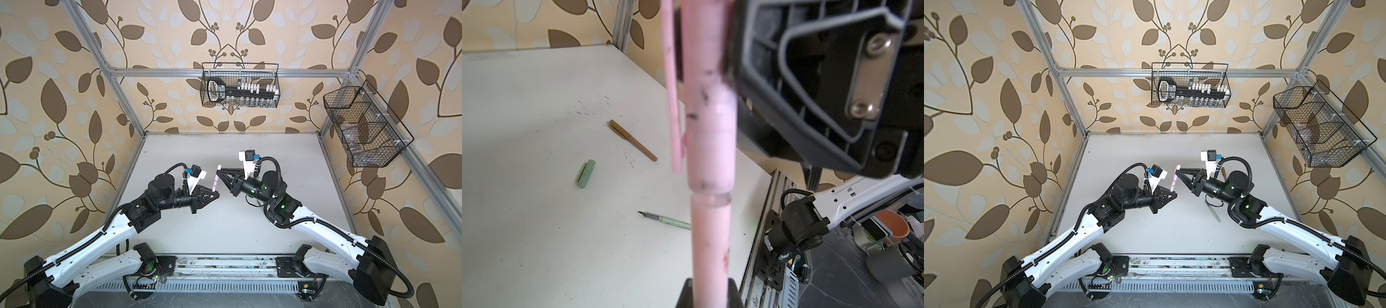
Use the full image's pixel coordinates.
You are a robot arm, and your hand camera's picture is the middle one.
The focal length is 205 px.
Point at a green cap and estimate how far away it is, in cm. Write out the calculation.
Position in the image: (585, 175)
Opposite edges: (578, 187), (591, 159)
Size in pixels = sqrt((591 - 578)^2 + (187 - 159)^2) = 31 px
Real size ≈ 5.5 cm
Distance = focal length * real size / size in pixels = 205 * 5.5 / 31 = 36.4 cm
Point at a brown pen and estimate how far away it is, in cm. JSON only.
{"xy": [640, 147], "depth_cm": 47.8}
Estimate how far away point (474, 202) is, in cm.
27.9
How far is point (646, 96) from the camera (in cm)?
62.4
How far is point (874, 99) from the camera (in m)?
0.07
